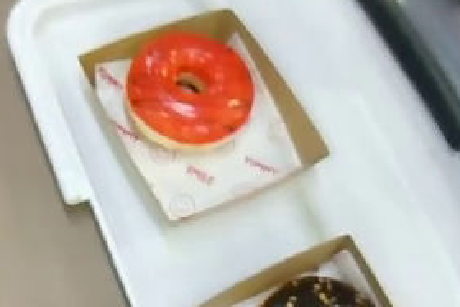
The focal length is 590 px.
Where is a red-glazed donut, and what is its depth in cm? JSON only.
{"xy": [191, 89], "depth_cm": 42.4}
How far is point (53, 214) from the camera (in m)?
0.395
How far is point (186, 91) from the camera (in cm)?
39.5
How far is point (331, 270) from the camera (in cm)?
39.2
